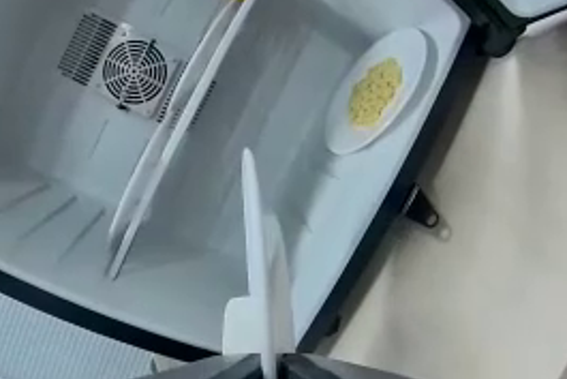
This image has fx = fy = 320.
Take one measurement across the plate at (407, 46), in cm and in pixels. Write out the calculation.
Real span ~ 15.3 cm
Edge pixels: (329, 148), (421, 33)
Apparent span = sqrt((421 - 329)**2 + (148 - 33)**2) = 147 px
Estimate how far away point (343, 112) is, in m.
0.36
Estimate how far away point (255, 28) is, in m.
0.41
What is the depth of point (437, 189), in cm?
28.2
